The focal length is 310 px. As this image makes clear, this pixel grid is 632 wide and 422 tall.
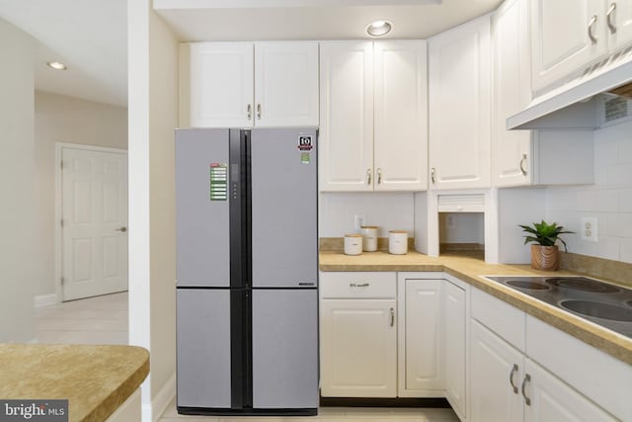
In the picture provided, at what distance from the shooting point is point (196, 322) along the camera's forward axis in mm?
1827

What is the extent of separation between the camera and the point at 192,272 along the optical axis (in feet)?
5.98

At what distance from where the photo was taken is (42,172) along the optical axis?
3.83m

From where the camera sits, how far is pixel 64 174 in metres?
3.96

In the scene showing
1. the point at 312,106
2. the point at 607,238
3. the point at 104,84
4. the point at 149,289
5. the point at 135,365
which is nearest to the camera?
the point at 135,365

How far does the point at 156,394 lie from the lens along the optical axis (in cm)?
185

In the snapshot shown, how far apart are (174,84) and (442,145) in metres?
1.87

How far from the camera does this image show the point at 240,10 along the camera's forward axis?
1854mm

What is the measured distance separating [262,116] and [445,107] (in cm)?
124

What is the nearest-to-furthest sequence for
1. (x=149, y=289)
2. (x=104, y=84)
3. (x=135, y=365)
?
(x=135, y=365), (x=149, y=289), (x=104, y=84)

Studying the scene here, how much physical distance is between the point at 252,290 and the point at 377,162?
3.92ft

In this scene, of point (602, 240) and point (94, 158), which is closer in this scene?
point (602, 240)

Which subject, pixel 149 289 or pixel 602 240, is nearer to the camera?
pixel 602 240

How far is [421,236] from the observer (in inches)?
90.3

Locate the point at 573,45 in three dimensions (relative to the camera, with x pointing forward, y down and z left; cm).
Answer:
(123, -66, -103)

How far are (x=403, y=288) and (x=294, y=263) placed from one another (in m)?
0.67

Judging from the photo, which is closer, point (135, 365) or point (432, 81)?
point (135, 365)

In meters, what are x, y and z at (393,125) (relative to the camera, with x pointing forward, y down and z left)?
(2.14, -0.60, -0.54)

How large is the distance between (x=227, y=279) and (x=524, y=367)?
148 centimetres

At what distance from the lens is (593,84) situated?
94 centimetres

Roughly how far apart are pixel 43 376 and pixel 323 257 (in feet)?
5.43

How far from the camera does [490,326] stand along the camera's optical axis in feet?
4.44

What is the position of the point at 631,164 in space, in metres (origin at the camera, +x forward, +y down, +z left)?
(1.34, -0.20, -1.38)
